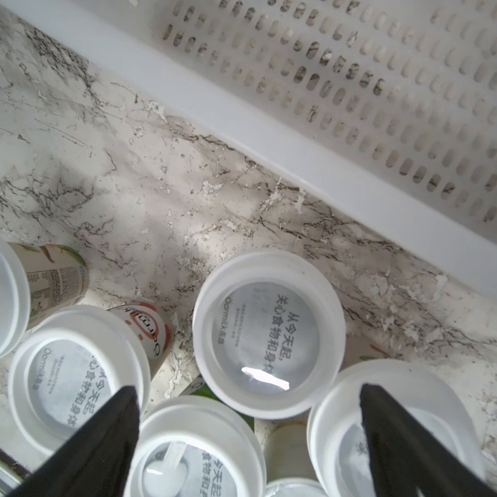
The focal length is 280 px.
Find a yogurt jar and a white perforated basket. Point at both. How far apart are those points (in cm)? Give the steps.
Yogurt jar: pixel (267, 323), depth ≈ 12.4 cm
White perforated basket: pixel (452, 116), depth ≈ 17.1 cm
Gap across the image ≈ 15.9 cm
Depth gap = 17.1 − 12.4 = 4.7 cm
Total distance = √(gap across the image² + depth gap²) = √(15.9² + 4.7²) = 16.6 cm
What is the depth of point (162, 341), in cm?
18.6
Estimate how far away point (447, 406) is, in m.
0.113
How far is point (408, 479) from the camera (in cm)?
7.6
